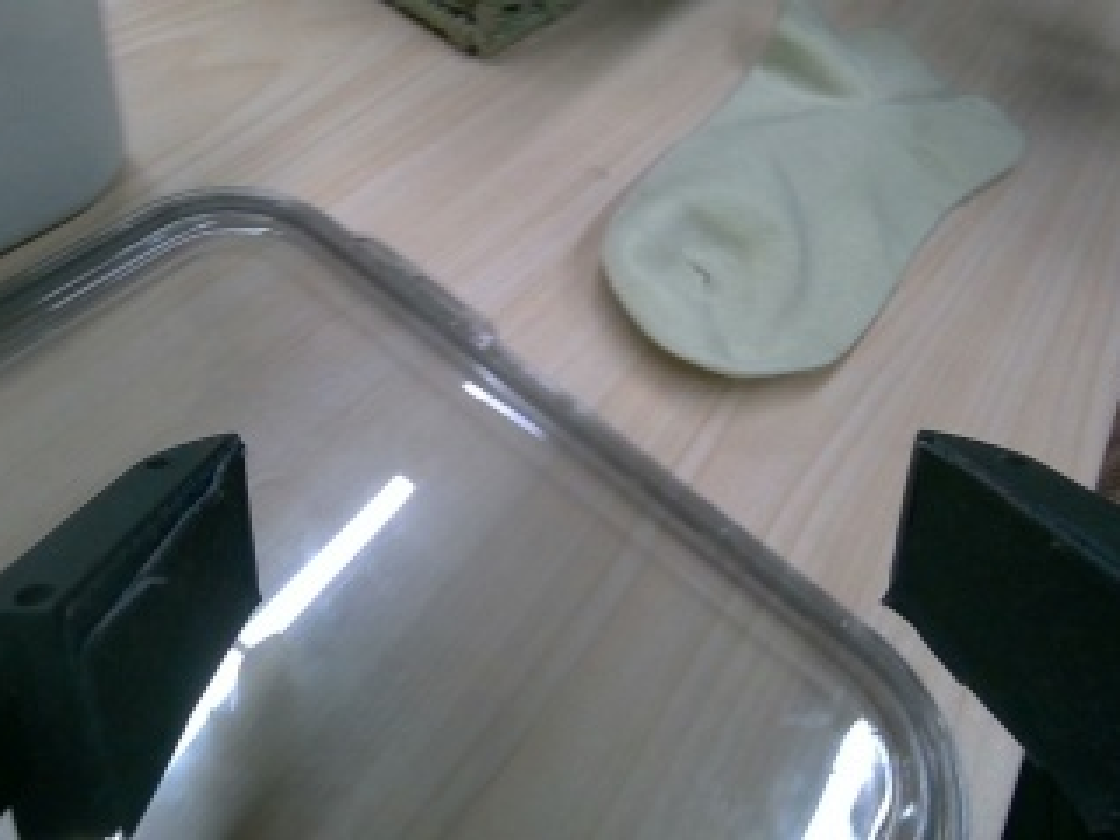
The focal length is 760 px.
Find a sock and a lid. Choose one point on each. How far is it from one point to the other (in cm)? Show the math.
Sock: pixel (771, 225), depth ~ 21.3 cm
Lid: pixel (533, 659), depth ~ 13.6 cm
Difference in the image plane ~ 12.0 cm
Depth difference = 21.3 - 13.6 = 7.7 cm
Straight-line distance = sqrt(difference in the image plane**2 + depth difference**2) = sqrt(12.0**2 + 7.7**2) = 14.3 cm
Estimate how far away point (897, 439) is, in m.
0.183
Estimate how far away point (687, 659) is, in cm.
14.2
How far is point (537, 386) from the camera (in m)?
0.168
